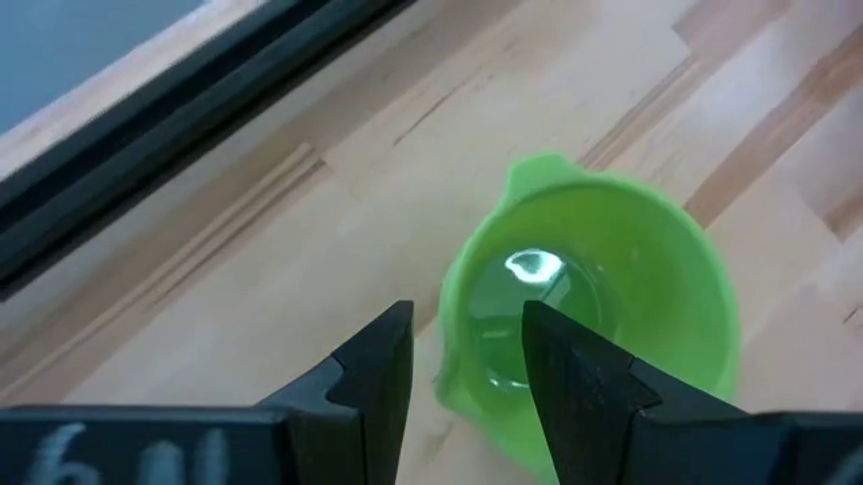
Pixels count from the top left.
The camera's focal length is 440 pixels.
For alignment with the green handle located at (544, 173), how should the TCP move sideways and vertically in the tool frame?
2 cm right, 3 cm up
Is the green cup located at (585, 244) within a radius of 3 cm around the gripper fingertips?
no
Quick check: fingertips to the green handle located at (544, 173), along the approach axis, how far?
2 cm
